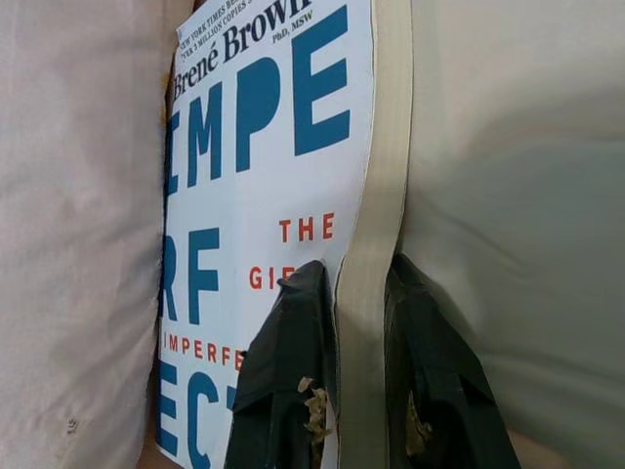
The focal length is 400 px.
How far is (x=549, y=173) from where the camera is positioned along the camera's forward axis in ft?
0.269

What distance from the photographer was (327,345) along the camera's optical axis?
9.0 centimetres

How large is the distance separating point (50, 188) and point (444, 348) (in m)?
0.181

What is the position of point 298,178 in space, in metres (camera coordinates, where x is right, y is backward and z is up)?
(-0.005, -0.121, 0.016)

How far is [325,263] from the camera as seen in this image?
10.8 cm

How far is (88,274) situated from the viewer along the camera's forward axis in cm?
18.5

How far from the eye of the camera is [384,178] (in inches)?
3.88

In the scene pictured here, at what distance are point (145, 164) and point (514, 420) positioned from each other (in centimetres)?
19.8

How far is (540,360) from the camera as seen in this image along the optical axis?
8.1cm

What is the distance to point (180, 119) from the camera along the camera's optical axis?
7.55 inches

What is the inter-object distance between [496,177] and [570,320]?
0.033m

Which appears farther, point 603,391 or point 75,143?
point 75,143

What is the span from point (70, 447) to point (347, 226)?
6.32 inches

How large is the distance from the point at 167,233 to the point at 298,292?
0.127 m

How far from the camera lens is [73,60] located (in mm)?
184

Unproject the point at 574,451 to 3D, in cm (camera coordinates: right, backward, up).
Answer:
(4.9, -7.5, -4.2)

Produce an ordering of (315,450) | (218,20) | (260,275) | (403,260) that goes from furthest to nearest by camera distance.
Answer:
(218,20), (260,275), (403,260), (315,450)

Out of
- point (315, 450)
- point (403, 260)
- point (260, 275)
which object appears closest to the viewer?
point (315, 450)

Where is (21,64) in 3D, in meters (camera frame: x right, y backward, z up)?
(-0.125, -0.170, 0.071)

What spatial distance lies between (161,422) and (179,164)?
122 mm

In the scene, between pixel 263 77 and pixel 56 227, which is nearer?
pixel 263 77

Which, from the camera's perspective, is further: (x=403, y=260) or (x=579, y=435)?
(x=403, y=260)

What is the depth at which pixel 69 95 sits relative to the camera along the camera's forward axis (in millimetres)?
183
